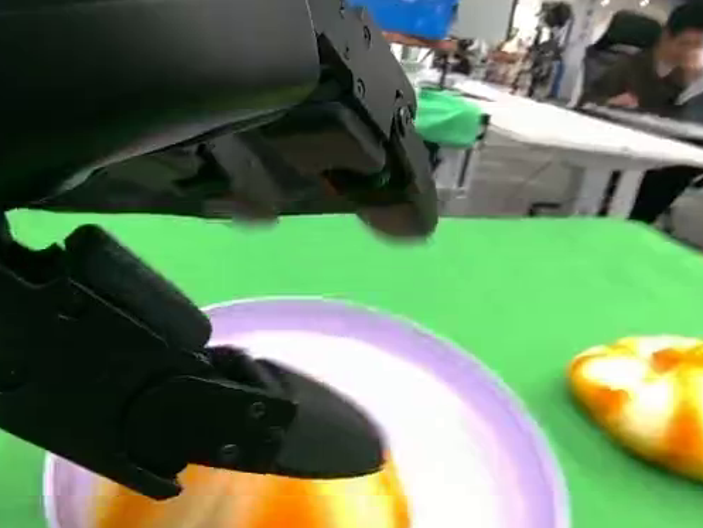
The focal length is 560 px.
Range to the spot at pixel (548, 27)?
5.132 meters.
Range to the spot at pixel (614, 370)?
0.307 meters.
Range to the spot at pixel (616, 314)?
0.454 meters.
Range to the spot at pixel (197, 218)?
0.516 meters.
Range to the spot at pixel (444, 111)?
0.893 meters.
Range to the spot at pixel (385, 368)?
0.303 meters.
